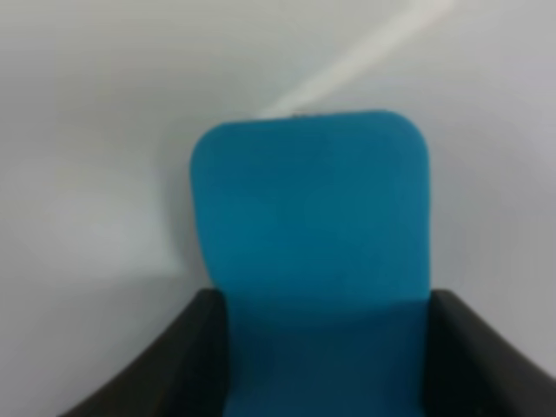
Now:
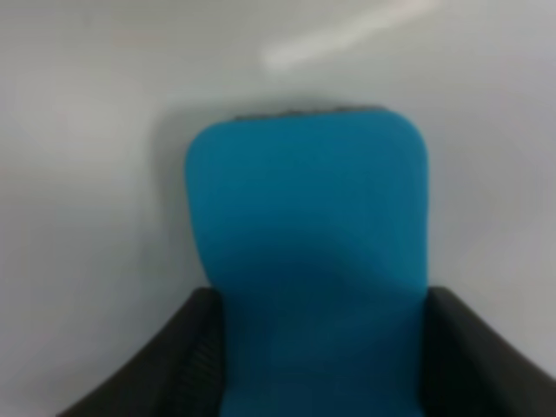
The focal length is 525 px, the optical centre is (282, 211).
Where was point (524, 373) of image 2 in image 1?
on the gripper
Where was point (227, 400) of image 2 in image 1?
moved
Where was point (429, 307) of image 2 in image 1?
on the gripper
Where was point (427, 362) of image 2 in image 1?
on the gripper
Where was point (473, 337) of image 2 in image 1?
on the gripper
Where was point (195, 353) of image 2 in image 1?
on the gripper
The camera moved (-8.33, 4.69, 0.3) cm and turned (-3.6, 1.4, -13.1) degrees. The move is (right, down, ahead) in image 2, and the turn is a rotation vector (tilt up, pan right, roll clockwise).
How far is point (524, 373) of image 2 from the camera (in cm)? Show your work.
Same point in image 1: it moves with the camera, so can't triangulate
Estimated depth: about 8.4 cm
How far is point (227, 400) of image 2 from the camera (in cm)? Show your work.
Same point in image 1: it moved, so can't triangulate
Estimated depth: about 12.4 cm
